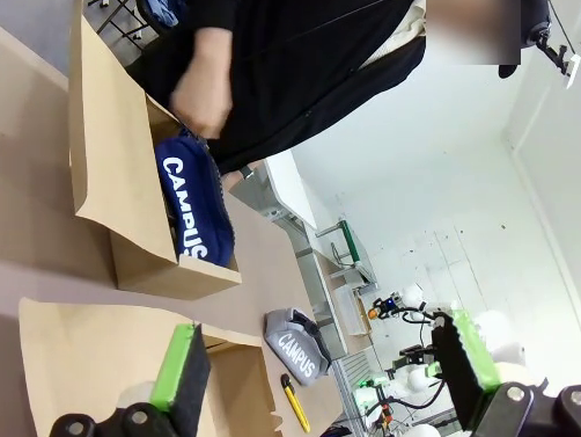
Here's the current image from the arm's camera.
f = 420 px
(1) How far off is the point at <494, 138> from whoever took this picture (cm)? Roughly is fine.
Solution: Roughly 369 cm
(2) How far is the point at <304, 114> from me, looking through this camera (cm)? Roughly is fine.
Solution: Roughly 81 cm
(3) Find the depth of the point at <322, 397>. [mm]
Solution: Roughly 1026 mm
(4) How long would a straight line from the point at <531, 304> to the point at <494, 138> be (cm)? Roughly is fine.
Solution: Roughly 162 cm
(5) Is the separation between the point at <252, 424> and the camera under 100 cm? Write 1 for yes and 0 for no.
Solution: 1
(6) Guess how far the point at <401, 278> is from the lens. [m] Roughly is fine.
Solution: Roughly 3.57 m
